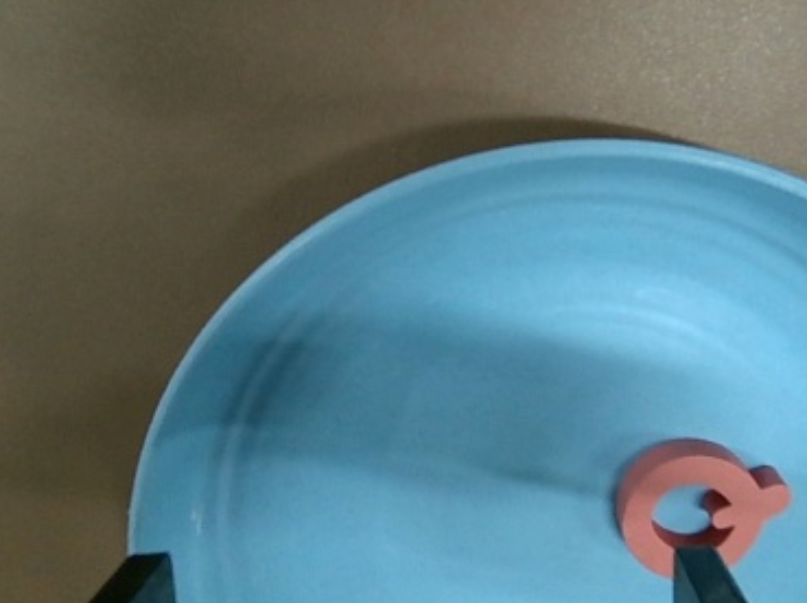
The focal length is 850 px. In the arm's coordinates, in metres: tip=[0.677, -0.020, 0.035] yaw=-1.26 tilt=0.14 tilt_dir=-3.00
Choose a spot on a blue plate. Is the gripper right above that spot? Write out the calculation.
Blue plate: at (434, 381)
Where the gripper would land: (437, 473)
Gap right in the image ≈ -0.001 m
Gap up in the image ≈ 0.023 m
Image right, in the arm's axes = (cos(yaw), sin(yaw)) = (cos(-1.26), sin(-1.26)) = (0.306, -0.952)
Image up, in the arm's axes = (-sin(yaw), cos(yaw)) = (0.952, 0.306)
Move = gap right × image right + gap up × image up = -0.001 × (0.306, -0.952) + 0.023 × (0.952, 0.306) = (0.022, 0.008) m
Target = tip + move = (0.677, -0.020) + (0.022, 0.008) = (0.699, -0.012) m
Distance to move = √(0.022² + 0.008²) = 0.023 m
Lined up (within 0.02 m)? 0.023 ≥ 0.02, so no
